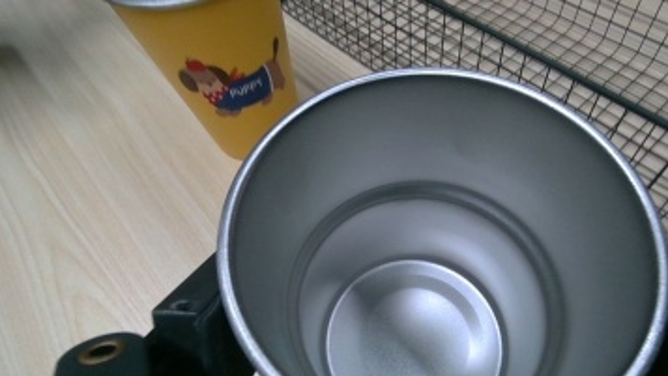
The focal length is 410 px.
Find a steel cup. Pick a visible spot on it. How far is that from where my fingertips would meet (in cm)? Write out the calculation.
Where the fingertips would meet: pixel (417, 248), depth ~ 11.2 cm
Steel cup: pixel (442, 260), depth ~ 11.9 cm
Ahead = object depth - fingertip depth = 11.9 - 11.2 = 0.7 cm
Right of the fingertips ~ 0.8 cm
Down from the fingertips ~ 0.4 cm
Total distance = sqrt(ahead**2 + right**2 + down**2) = sqrt(0.7**2 + 0.8**2 + 0.4**2) = 1.1 cm
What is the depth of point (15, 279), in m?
0.229
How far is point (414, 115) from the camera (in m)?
0.083
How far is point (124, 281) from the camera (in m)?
0.225
